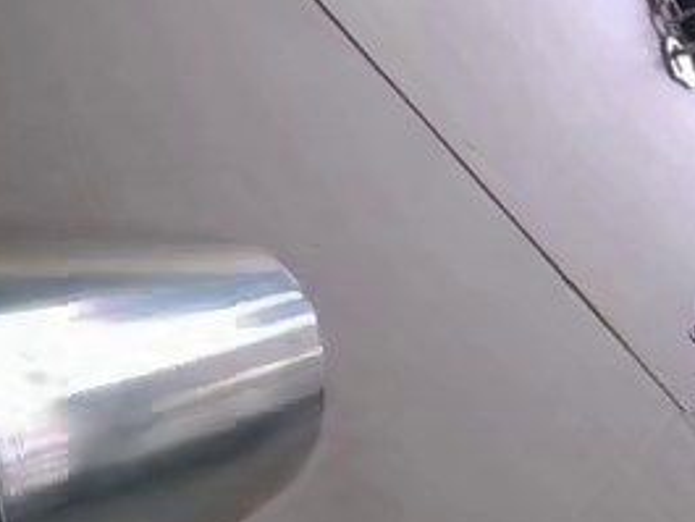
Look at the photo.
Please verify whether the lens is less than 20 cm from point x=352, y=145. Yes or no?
no
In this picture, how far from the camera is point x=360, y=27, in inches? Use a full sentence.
The distance from the camera to point x=360, y=27 is 11.5 in.
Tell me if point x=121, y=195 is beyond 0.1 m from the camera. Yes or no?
yes
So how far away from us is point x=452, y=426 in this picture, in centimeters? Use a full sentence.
Point x=452, y=426 sits 24.9 cm from the camera.
